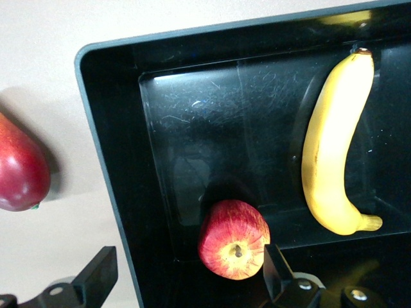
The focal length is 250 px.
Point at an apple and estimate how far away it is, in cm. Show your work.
Location: (232, 238)
Edge pixels: (222, 277), (246, 202)
Apparent span = √((246 - 222)² + (277 - 202)²) = 79 px
Actual span ≈ 7.3 cm
Distance from the camera = focal length × actual span / apparent span = 250 × 7.3 / 79 = 23.1 cm
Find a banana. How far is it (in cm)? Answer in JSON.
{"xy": [337, 147], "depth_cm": 22.9}
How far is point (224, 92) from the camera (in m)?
0.249
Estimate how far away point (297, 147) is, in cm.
26.6
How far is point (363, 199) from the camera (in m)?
0.283
